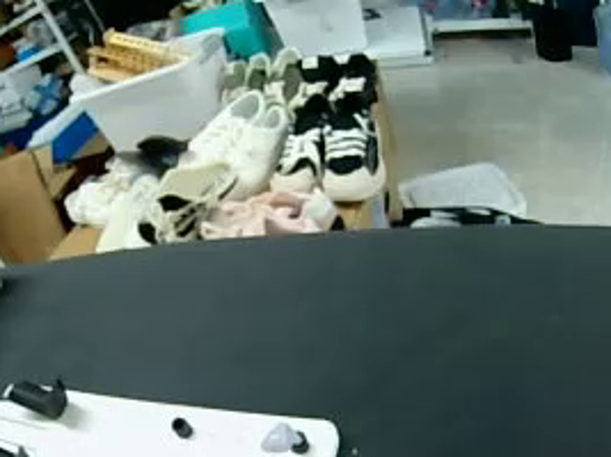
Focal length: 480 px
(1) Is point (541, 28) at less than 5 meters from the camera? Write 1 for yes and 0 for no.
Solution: 1
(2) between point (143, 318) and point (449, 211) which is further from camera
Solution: point (449, 211)
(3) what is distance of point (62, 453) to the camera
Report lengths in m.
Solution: 0.29
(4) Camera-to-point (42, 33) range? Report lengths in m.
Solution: 3.09
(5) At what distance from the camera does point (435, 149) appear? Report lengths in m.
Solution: 1.96
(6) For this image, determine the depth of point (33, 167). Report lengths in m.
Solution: 1.44
